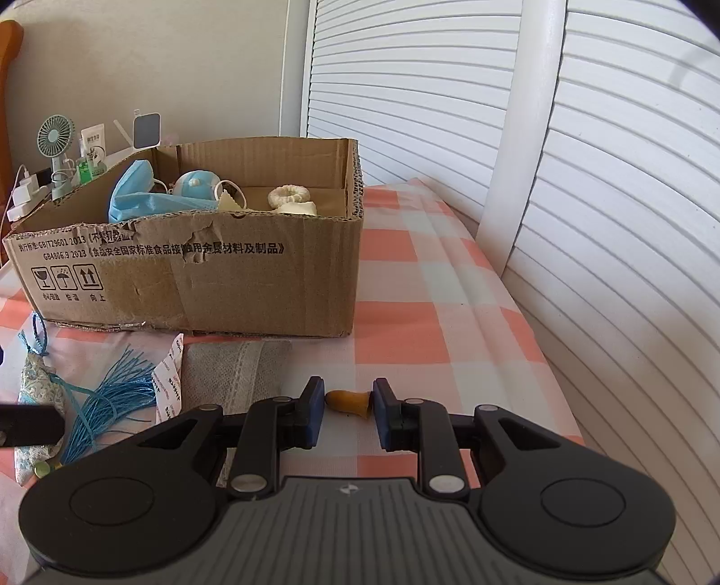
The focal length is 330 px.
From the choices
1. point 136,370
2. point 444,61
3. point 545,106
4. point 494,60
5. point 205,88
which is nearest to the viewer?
point 136,370

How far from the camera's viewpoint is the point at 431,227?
33.7 centimetres

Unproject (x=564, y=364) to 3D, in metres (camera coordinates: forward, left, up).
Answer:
(0.272, -0.208, -0.053)

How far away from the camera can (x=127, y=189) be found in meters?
0.22

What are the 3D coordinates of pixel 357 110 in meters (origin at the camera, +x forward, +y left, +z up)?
(0.598, -0.017, 0.403)

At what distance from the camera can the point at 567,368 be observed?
270 millimetres

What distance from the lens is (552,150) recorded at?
0.23 m

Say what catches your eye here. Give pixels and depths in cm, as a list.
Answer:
- small orange earplug (347, 402): 15.9 cm
- checked tablecloth (428, 279): 25.8 cm

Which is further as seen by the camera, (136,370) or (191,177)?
(191,177)

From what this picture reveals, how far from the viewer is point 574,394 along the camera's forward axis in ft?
0.87

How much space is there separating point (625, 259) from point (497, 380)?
0.16 m

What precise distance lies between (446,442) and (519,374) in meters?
0.14

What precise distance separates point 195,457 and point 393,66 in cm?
59.8

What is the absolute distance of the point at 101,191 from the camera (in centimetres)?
25.0

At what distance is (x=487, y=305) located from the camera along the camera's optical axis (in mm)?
237

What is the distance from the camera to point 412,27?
378 mm

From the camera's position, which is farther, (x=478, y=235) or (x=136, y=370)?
(x=478, y=235)

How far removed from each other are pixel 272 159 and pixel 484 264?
260 millimetres
